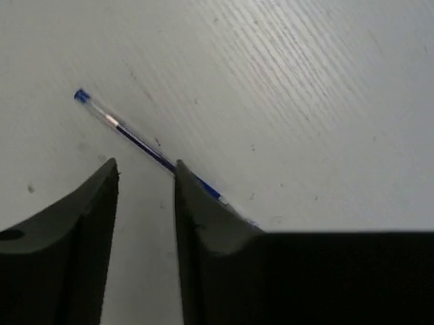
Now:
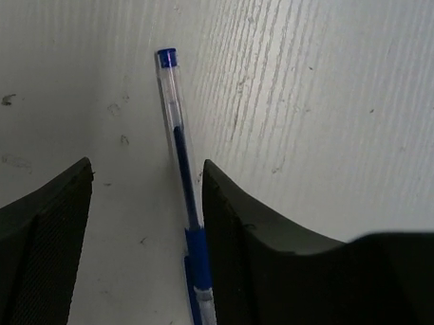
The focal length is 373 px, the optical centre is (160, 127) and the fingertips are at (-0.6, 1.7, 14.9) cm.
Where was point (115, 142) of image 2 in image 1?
[96, 162]
